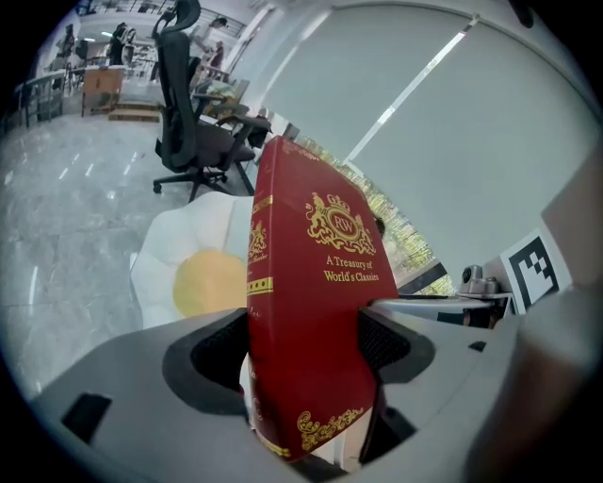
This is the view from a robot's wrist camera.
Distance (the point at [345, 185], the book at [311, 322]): 15.6 centimetres
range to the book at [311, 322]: 9.0 centimetres
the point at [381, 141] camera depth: 66.6 centimetres
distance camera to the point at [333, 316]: 9.9 centimetres
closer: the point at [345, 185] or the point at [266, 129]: the point at [345, 185]
